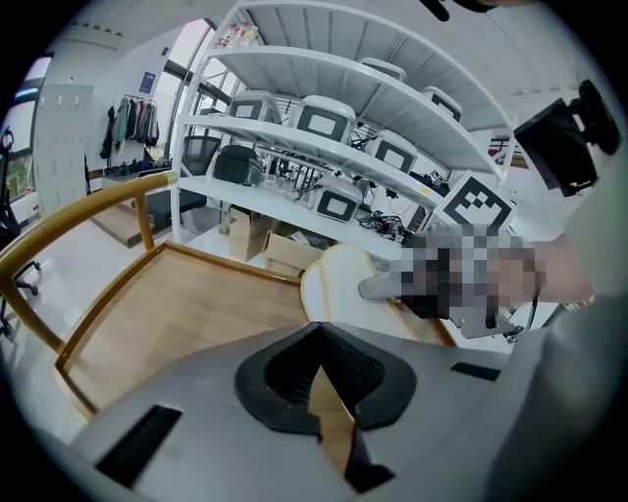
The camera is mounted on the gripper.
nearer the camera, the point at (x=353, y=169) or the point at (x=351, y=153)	point at (x=351, y=153)
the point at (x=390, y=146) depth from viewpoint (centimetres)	69
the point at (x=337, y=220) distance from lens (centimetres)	94
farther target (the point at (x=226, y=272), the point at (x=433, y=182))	point at (x=433, y=182)
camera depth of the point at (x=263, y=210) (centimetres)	72
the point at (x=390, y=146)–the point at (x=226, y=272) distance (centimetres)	96
